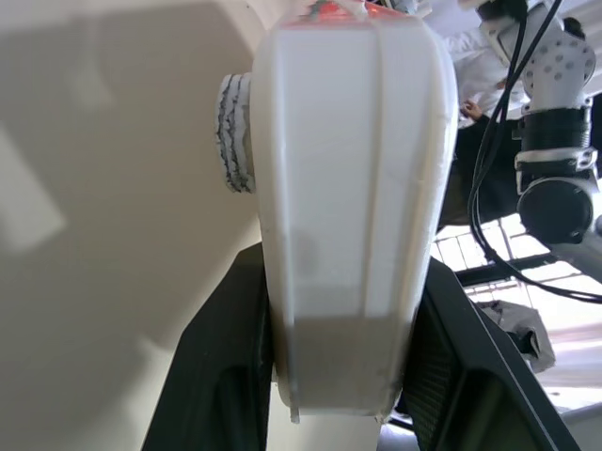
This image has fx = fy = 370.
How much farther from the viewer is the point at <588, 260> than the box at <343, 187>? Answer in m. Approximately 0.309 m.
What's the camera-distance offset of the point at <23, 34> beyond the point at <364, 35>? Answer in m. 0.032 m more distance.
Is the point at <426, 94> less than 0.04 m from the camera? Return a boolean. False
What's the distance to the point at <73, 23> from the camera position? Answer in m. Somewhere near 0.101 m.
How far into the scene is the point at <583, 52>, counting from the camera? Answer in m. About 0.334 m from the camera.
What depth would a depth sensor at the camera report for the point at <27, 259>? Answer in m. Roughly 0.081 m.
